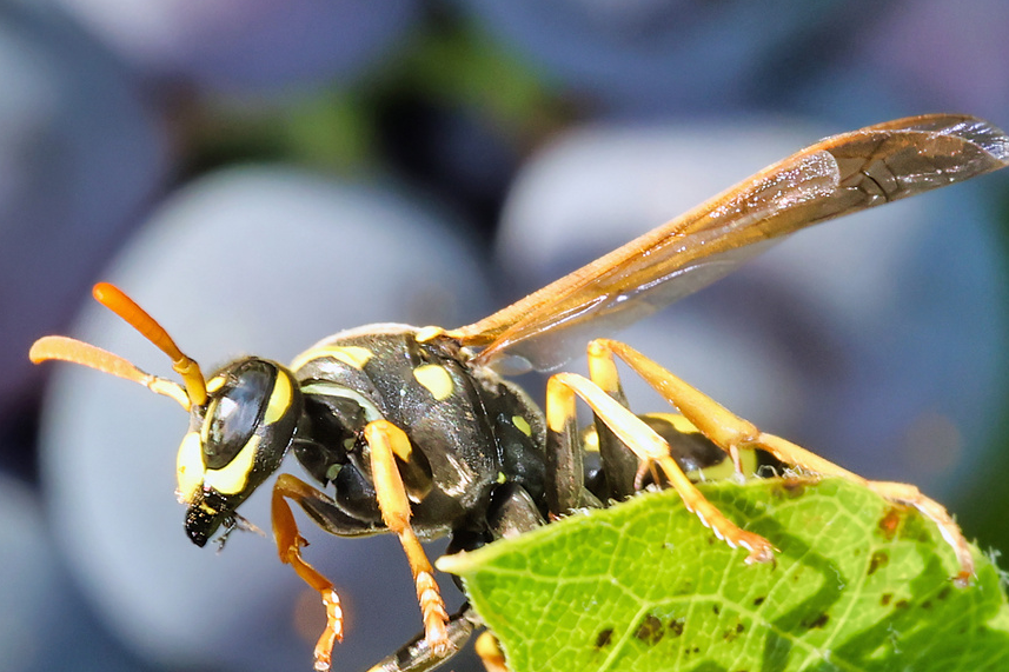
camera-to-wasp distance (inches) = 2
